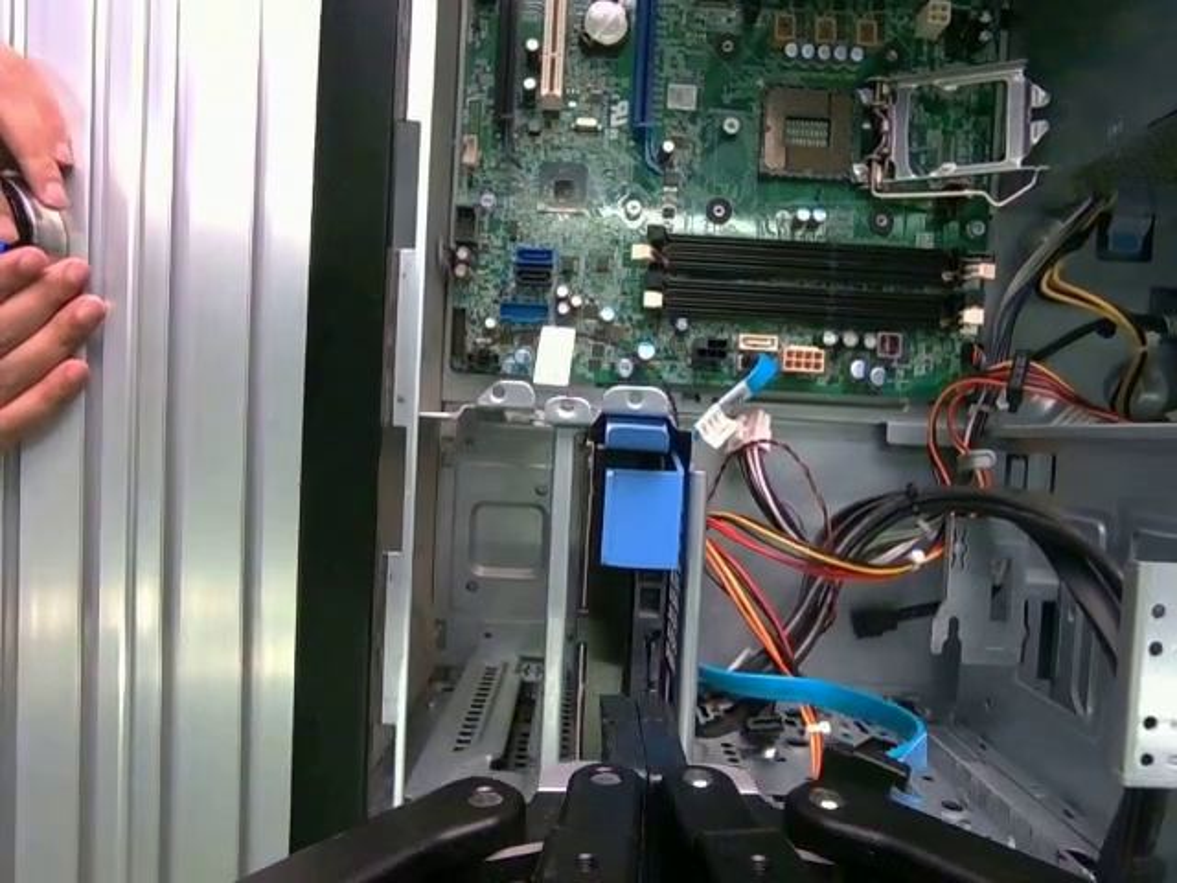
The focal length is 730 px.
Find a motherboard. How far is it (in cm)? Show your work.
Pixel: (668, 160)
Endpoints: (457, 183), (990, 201)
Size in pixels = √((990 − 457)² + (201 − 183)²) = 533 px
Physical size ≈ 24.4 cm
Distance = focal length × physical size ÷ size in pixels = 730 × 24.4 ÷ 533 = 33.4 cm
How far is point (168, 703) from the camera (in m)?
0.36
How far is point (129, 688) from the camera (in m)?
0.36
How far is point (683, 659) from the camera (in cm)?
20.6
